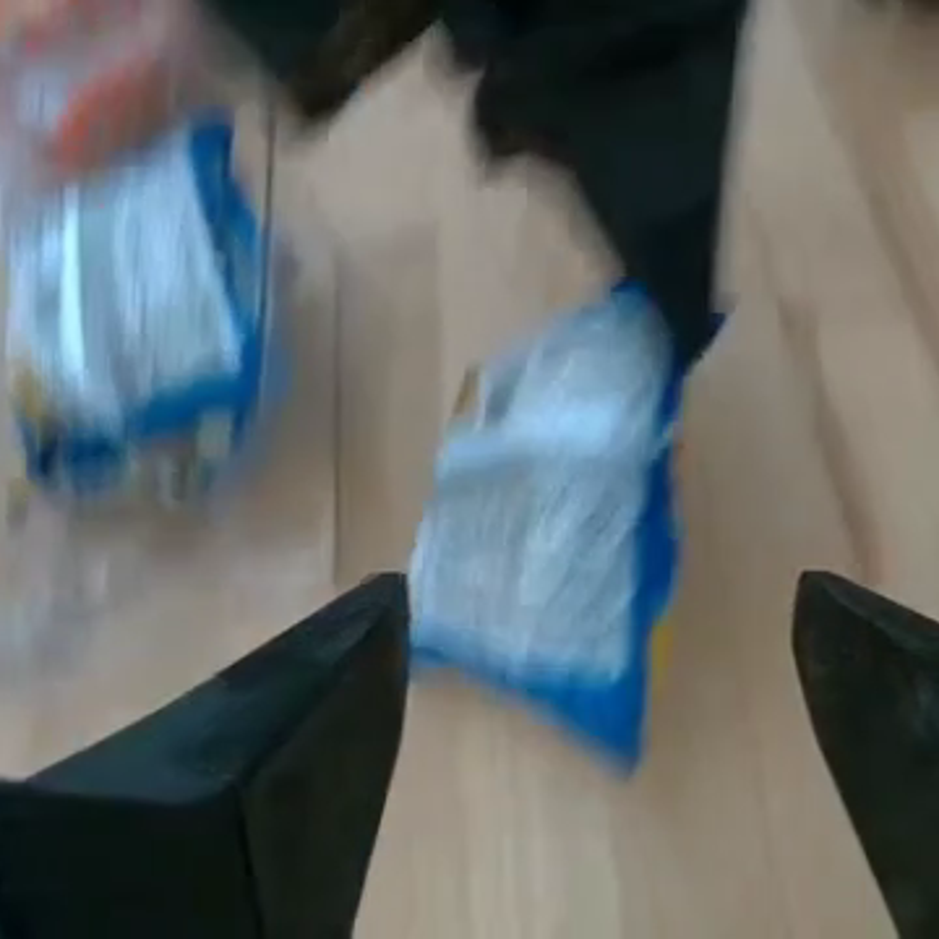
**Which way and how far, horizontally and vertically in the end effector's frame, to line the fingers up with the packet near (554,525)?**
It's 0.5cm left and 2.8cm down in the gripper's frame.

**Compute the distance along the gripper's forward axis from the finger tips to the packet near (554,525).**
9.8cm more.

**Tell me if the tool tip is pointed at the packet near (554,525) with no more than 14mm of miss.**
No

